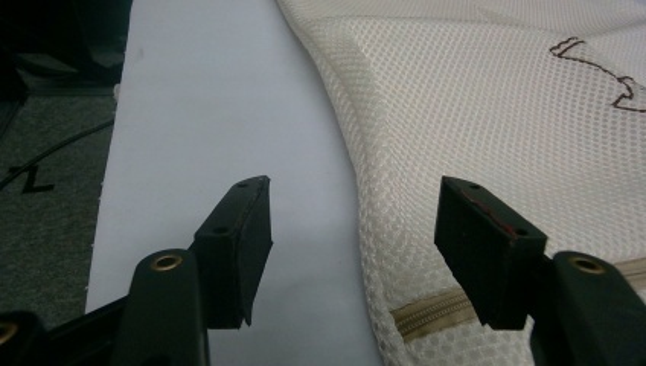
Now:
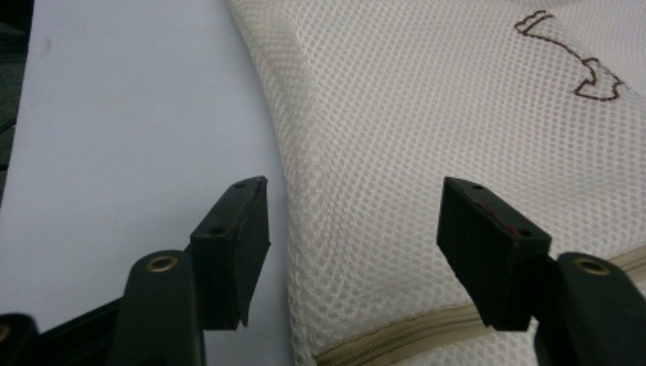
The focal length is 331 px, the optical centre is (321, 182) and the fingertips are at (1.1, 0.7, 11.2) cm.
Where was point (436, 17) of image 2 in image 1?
[479, 39]
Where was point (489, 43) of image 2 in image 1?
[527, 63]
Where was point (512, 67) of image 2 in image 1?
[550, 84]
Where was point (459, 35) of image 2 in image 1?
[500, 55]
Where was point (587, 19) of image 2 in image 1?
[617, 47]
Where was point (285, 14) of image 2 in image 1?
[348, 30]
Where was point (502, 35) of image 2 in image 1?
[538, 57]
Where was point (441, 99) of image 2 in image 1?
[487, 107]
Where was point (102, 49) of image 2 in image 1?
[186, 57]
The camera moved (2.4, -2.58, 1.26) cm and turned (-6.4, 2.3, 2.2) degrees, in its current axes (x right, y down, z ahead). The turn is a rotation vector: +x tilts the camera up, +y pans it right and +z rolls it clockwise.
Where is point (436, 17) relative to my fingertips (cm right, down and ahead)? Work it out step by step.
Match in image 1: (479, 39)
Lens distortion: small
Without the rotation = (479, 39) rotated by (6.4, -2.3, -2.2) degrees = (465, -10)
Disparity in x = 465 − 436 = 29 px
Pixels from centre = 465 − 321 = 144 px
Depth = (focal length × move right − pixels from centre × move ahead) / disparity = (331 × 2.4 − 144 × 1.26) / 29 = (794.4 − 181.44) / 29 = 612.96 / 29 = 21.1 cm
Right of the camera = (x − centre x) × depth / focal length = (436 − 321) × 21.1 / 331 = 7.3 cm
Down from the camera = (y − centre y) × depth / focal length = (17 − 182) × 21.1 / 331 = -10.5 cm
Offset = (right, down, depth) − fingertips = (7.3, -10.5, 21.1) − (1.1, 0.7, 11.2) = (6.2, -11.2, 9.9) cm
Between the fingers? no
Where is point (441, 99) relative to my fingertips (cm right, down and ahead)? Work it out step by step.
Match in image 1: (487, 107)
Lens distortion: small
Without the rotation = (487, 107) rotated by (6.4, -2.3, -2.2) degrees = (472, 63)
Disparity in y = 63 − 99 = -36 px
Pixels from centre = 63 − 182 = -119 px
Depth = (focal length × move down − pixels from centre × move ahead) / disparity = (331 × (-2.58) − (-119) × 1.26) / (-36) = (-853.98 − (-149.94)) / (-36) = -704.04 / (-36) = 19.6 cm
Right of the camera = (x − centre x) × depth / focal length = (441 − 321) × 19.6 / 331 = 7.1 cm
Down from the camera = (y − centre y) × depth / focal length = (99 − 182) × 19.6 / 331 = -4.9 cm
Offset = (right, down, depth) − fingertips = (7.1, -4.9, 19.6) − (1.1, 0.7, 11.2) = (6.0, -5.6, 8.4) cm
Between the fingers? no
